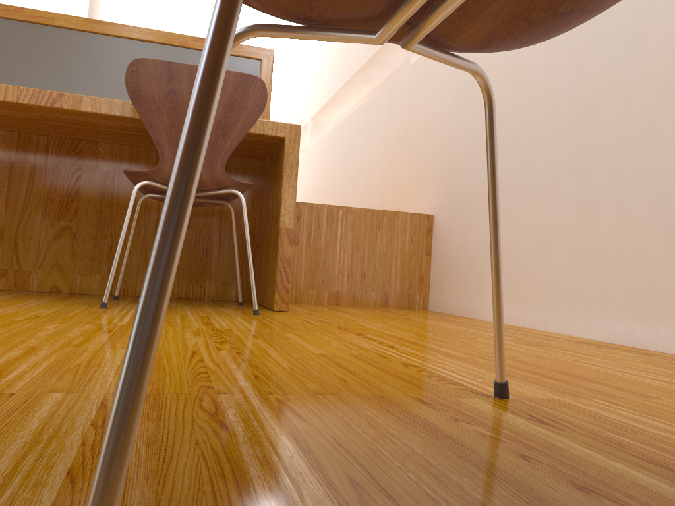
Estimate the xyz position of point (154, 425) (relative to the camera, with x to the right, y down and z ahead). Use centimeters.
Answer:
(-15, 14, 47)

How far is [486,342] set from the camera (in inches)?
51.0

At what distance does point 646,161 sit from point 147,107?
1297 millimetres

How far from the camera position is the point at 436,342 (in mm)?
1228

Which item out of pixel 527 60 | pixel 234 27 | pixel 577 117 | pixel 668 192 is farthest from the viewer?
pixel 527 60

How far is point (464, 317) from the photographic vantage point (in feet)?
7.06

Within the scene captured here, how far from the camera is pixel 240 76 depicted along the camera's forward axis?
1661 millimetres

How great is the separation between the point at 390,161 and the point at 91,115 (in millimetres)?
1708

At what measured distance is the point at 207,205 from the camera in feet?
6.46

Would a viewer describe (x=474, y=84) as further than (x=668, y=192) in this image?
Yes

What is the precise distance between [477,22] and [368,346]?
695 millimetres

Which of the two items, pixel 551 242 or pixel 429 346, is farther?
pixel 551 242

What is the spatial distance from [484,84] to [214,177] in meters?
1.17

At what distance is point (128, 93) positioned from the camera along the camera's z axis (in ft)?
5.23

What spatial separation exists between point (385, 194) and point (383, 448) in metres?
2.75

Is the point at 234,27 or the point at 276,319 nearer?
the point at 234,27

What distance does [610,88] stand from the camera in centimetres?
156

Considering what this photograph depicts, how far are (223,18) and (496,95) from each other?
2.01 m

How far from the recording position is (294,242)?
2.38 metres

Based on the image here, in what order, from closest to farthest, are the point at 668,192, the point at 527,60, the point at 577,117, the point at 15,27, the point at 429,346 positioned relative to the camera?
the point at 429,346 < the point at 668,192 < the point at 577,117 < the point at 527,60 < the point at 15,27

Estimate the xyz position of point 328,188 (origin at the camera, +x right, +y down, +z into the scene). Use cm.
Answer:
(-7, -48, 433)

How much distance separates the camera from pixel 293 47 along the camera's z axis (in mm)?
6810

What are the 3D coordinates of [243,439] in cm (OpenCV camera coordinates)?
(-7, 14, 45)
